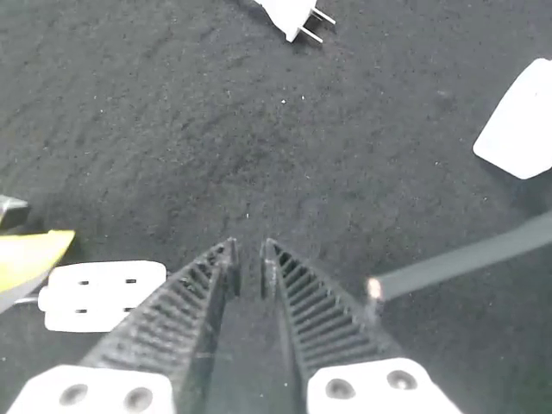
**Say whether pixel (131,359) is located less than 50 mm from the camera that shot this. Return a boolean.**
False

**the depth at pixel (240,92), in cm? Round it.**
Depth: 20 cm.

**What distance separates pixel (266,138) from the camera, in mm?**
The depth is 197 mm.

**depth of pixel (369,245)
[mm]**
Maybe 182 mm.

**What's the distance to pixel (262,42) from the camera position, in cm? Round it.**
I'd say 21 cm.

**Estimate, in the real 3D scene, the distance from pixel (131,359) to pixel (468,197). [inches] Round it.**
It comes to 6 in.

